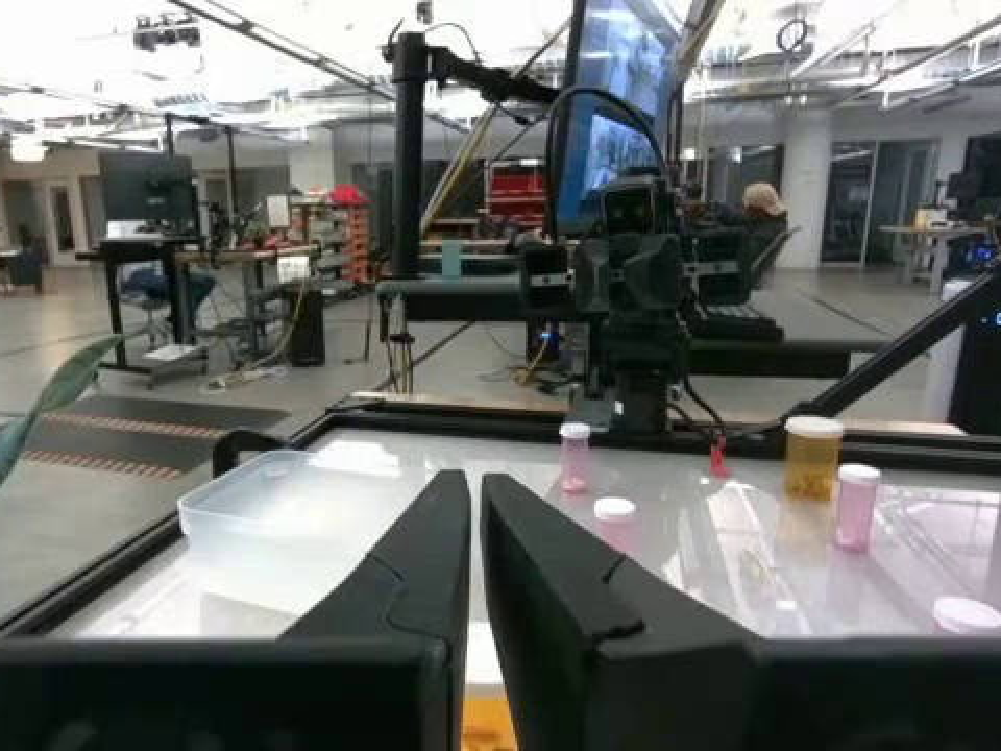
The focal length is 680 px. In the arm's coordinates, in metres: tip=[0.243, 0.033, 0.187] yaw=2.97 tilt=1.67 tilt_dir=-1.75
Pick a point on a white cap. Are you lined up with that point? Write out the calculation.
White cap: at (962, 614)
Going straight down, the gripper lands: below the picture
Gap right in the picture ≈ 0.276 m
Gap up in the picture ≈ 0.211 m
Picture right, in the arm's axes = (cos(yaw), sin(yaw)) = (cos(2.97), sin(2.97)) = (-0.985, 0.171)
Picture up, in the arm's axes = (-sin(yaw), cos(yaw)) = (-0.171, -0.985)
Move = gap right × picture right + gap up × picture up = 0.276 × (-0.985, 0.171) + 0.211 × (-0.171, -0.985) = (-0.308, -0.161) m
New position = tip + move = (0.243, 0.033) + (-0.308, -0.161) = (-0.065, -0.128) m
Distance to move = √((-0.308)² + (-0.161)²) = 0.348 m
Lined up (within 0.02 m)? 0.348 ≥ 0.02, so no
